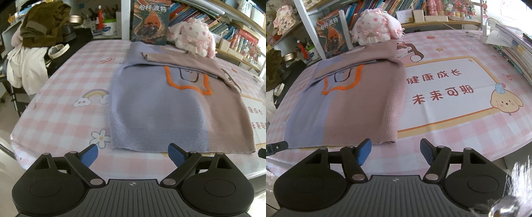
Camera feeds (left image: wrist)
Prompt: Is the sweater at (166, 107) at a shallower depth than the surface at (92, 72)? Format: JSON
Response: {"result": true}

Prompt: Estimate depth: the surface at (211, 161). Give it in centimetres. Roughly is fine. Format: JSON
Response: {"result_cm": 8}

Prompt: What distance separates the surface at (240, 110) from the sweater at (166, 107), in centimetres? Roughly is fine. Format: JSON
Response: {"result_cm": 23}

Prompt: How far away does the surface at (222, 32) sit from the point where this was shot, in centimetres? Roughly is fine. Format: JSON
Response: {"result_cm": 45}

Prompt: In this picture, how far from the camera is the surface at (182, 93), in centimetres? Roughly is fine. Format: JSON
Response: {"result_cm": 27}

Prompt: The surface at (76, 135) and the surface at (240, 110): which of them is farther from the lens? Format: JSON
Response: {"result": "surface at (240, 110)"}

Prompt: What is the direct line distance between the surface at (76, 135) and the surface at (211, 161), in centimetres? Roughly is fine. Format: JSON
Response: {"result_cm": 21}

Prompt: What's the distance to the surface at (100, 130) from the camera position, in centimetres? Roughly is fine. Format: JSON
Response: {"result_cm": 22}

